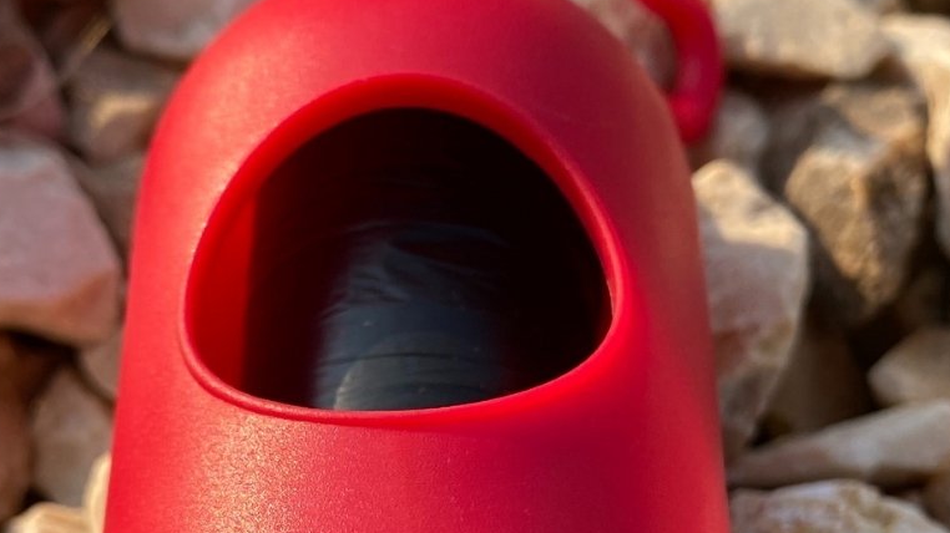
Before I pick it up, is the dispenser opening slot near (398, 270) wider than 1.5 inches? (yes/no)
no
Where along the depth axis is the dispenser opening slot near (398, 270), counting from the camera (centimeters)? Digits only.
17.0
